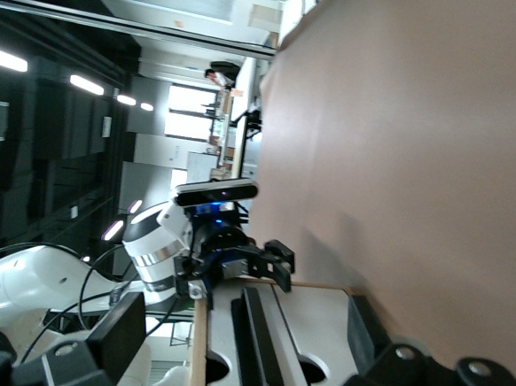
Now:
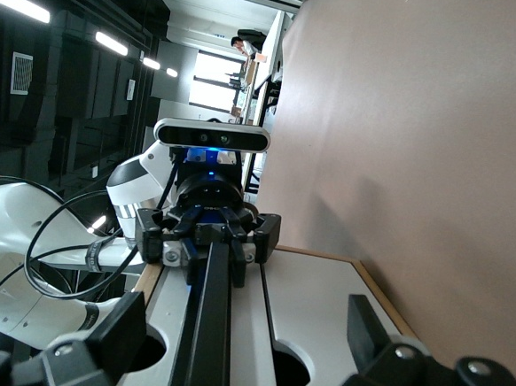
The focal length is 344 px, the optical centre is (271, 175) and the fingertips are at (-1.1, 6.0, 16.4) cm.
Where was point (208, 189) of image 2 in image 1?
[222, 235]
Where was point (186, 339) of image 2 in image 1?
[244, 359]
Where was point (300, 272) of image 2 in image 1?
[305, 300]
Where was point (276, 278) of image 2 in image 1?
[288, 305]
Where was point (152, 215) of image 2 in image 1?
[183, 262]
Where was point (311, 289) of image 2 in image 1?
[317, 314]
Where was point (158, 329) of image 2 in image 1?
[219, 354]
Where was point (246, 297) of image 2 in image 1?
[272, 324]
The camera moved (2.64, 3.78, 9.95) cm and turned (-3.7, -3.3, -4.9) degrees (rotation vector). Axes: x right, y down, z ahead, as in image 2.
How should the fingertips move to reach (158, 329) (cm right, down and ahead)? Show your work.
Same point in image 1: (219, 354)
Lens distortion: small
Corrected for the turn = (219, 354) rotated by (3.7, 3.3, 4.9) degrees = (227, 321)
Disparity in x = 227 - 158 = 69 px
Pixels from centre = 227 - 271 = -44 px
Depth = (focal length * move right - pixels from centre * move ahead) / disparity = (344 * 2.64 - (-44) * 9.95) / 69 = (908.16 - (-437.8)) / 69 = 1345.96 / 69 = 19.5 cm
Right of the camera = (x - centre x) * depth / focal length = (158 - 271) * 19.5 / 344 = -6.4 cm
Down from the camera = (y - centre y) * depth / focal length = (329 - 175) * 19.5 / 344 = 8.7 cm
From the fingertips = (right, down, depth) - fingertips = (-6.4, 8.7, 19.5) - (-1.1, 6.0, 16.4) = (-5.3, 2.7, 3.1) cm
Between the fingers? no
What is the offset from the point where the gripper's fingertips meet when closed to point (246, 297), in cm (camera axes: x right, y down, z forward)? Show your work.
Same point in image 1: (272, 324)
Lens distortion: small
Corrected for the turn = (272, 324) rotated by (3.7, 3.3, 4.9) degrees = (280, 299)
Disparity in x = 280 - 246 = 34 px
Pixels from centre = 280 - 271 = 9 px
Depth = (focal length * move right - pixels from centre * move ahead) / disparity = (344 * 2.64 - 9 * 9.95) / 34 = (908.16 - 89.55) / 34 = 818.61 / 34 = 24.1 cm
Right of the camera = (x - centre x) * depth / focal length = (246 - 271) * 24.1 / 344 = -1.8 cm
Down from the camera = (y - centre y) * depth / focal length = (297 - 175) * 24.1 / 344 = 8.5 cm
From the fingertips = (right, down, depth) - fingertips = (-1.8, 8.5, 24.1) - (-1.1, 6.0, 16.4) = (-0.7, 2.5, 7.7) cm
Between the fingers? no
